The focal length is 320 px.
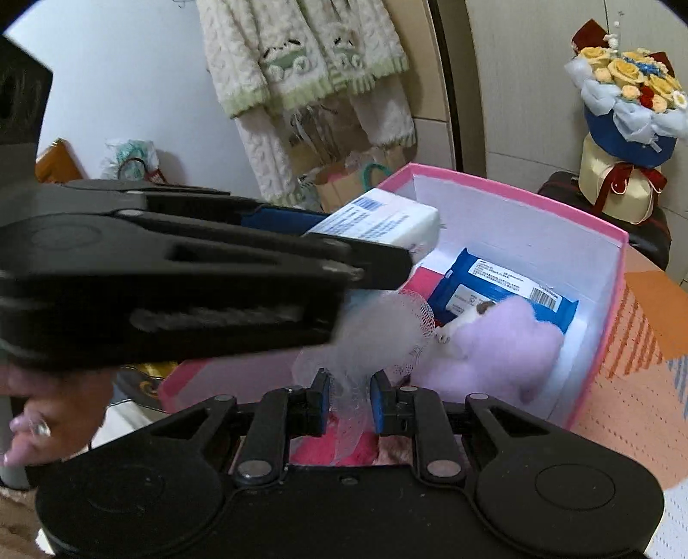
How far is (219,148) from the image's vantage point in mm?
1217

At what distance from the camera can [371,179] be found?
98.5 centimetres

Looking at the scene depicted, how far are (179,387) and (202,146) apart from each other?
132.8cm

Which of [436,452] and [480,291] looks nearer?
[436,452]

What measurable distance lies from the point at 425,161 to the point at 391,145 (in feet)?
0.549

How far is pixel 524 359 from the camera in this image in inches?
5.65

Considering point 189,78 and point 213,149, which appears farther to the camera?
point 213,149

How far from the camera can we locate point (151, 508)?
39 mm

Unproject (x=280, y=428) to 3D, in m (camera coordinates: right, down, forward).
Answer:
(-0.016, 0.030, 0.072)

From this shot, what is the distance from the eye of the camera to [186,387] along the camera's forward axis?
193 mm

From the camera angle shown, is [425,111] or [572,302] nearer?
[572,302]

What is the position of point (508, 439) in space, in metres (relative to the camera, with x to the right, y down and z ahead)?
(0.037, 0.032, 0.064)

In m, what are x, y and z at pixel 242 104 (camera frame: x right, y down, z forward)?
(-0.257, -0.487, 0.641)

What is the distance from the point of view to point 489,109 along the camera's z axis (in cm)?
68.6

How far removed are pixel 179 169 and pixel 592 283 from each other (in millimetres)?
1433

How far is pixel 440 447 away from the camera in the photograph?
0.209ft

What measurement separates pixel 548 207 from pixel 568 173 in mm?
623

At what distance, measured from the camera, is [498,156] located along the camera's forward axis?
0.782m

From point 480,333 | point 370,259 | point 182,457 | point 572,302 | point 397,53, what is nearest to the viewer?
point 182,457

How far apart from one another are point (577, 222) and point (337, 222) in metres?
0.181

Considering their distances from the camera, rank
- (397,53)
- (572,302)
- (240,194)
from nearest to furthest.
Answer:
(572,302) < (397,53) < (240,194)

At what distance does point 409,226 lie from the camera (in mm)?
139

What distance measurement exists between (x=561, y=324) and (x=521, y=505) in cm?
23.4
